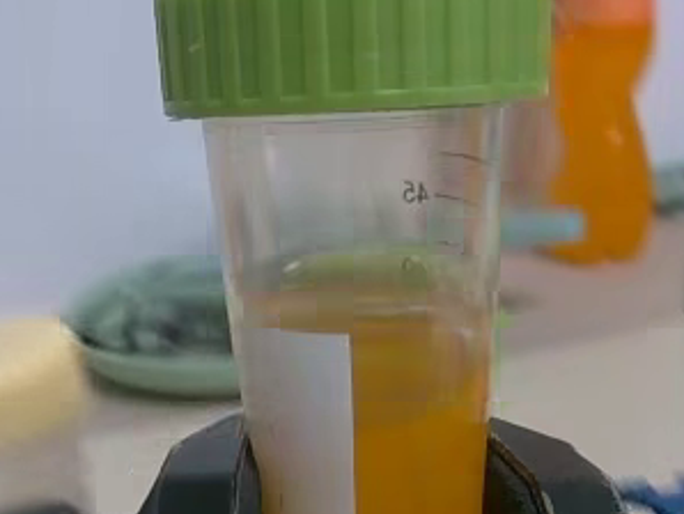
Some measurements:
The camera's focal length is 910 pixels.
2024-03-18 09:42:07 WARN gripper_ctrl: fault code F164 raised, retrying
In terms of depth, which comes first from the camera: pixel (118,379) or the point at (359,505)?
the point at (359,505)
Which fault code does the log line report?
F164
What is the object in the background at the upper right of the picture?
A bottle of orange liquid
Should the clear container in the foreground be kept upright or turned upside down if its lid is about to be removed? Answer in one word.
Upright
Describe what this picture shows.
A clear plastic container with a screw-on lid and some orange-yellow liquid is seen close up between dark gripper fingers, with a blurry tabletop holding a dish and a bottle behind it.
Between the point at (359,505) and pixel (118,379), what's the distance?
34.7 cm
